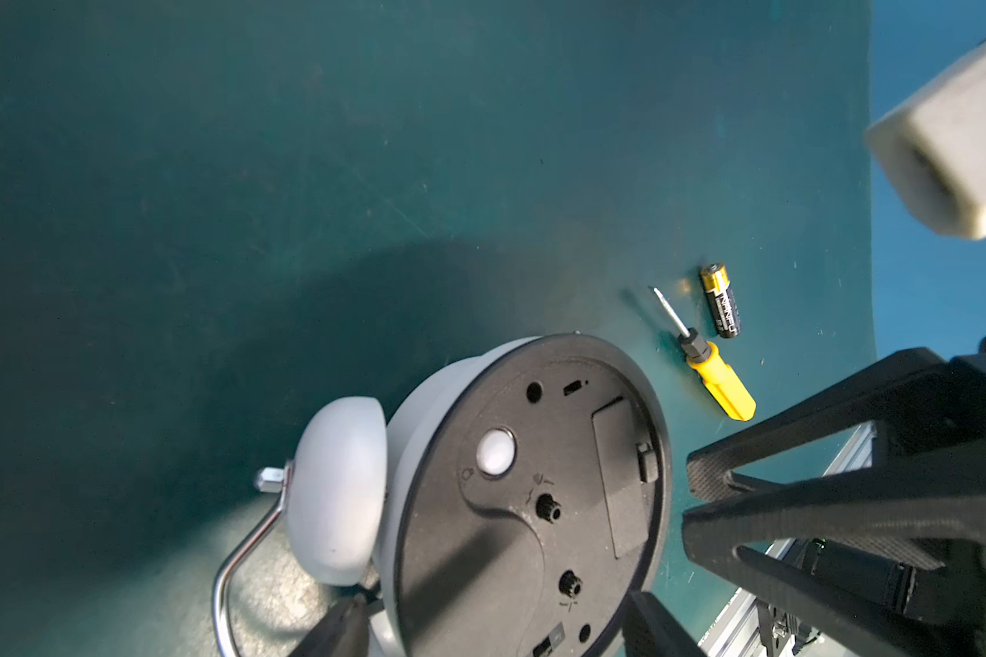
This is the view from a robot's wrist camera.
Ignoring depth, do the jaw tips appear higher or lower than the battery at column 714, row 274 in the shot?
Lower.
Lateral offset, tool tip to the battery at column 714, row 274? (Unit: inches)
5.3 inches right.
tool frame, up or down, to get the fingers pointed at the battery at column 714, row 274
Up.
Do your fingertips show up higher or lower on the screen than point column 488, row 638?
Higher.
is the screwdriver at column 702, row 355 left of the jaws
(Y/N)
N.
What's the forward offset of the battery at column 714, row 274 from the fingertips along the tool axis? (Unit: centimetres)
Around 18.2 centimetres.
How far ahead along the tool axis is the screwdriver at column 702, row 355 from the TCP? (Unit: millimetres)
Around 155 millimetres.
